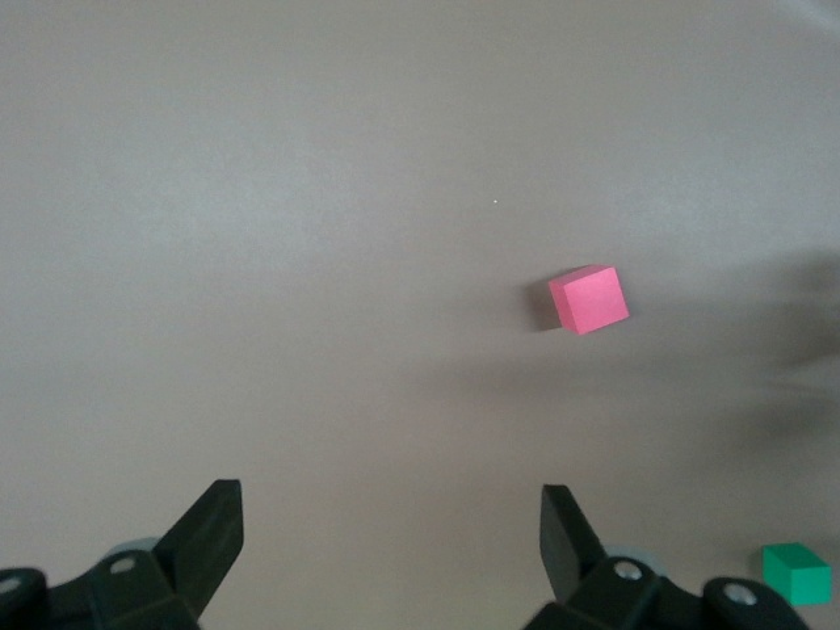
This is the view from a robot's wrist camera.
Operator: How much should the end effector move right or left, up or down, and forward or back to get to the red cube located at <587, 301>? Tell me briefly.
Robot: The fingertips need to go 7.4 inches right, 1.9 inches up and 15.6 inches forward.
